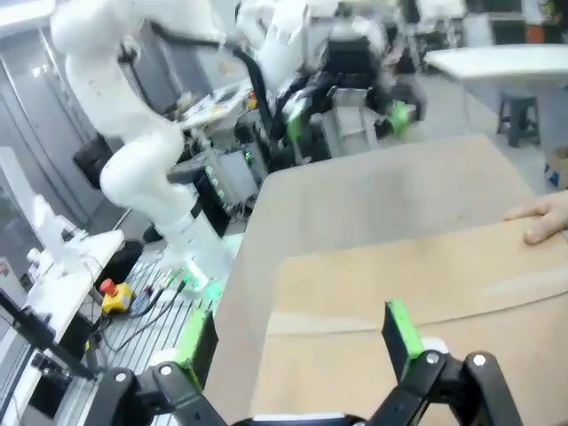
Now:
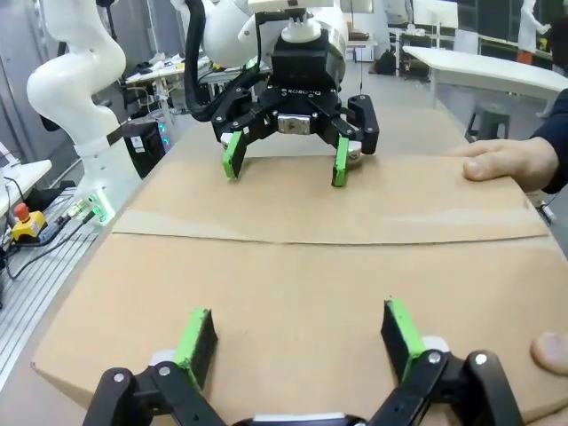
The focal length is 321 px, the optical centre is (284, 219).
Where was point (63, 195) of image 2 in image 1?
[141, 262]
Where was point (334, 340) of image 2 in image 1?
hidden
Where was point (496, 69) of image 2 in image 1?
[517, 63]
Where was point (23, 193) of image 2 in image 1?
[104, 267]
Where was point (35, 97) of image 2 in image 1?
[113, 189]
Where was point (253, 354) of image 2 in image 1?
hidden
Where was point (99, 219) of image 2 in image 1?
[192, 286]
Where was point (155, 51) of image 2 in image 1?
[180, 92]
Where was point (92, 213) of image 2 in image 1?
[184, 281]
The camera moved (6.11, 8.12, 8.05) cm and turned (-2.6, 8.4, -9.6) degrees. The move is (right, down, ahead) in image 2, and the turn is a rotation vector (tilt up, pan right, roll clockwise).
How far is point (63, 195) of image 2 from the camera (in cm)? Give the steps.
In image 1: (141, 262)
Lens distortion: too large to triangulate
Depth by eye ≈ 84.7 cm
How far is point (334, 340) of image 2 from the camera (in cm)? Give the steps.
In image 1: hidden, so can't triangulate
Depth by eye ≈ 15.0 cm
